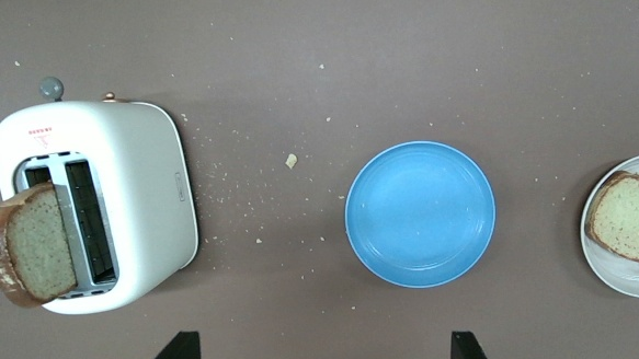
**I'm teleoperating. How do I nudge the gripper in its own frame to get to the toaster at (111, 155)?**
Left: 23.4 centimetres, up: 6.3 centimetres, forward: 26.4 centimetres

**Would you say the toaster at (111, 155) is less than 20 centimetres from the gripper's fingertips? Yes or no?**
No

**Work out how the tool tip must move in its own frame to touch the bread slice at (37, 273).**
Left: 28.4 centimetres, down: 4.4 centimetres, forward: 22.3 centimetres

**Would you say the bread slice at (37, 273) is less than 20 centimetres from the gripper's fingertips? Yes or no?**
No

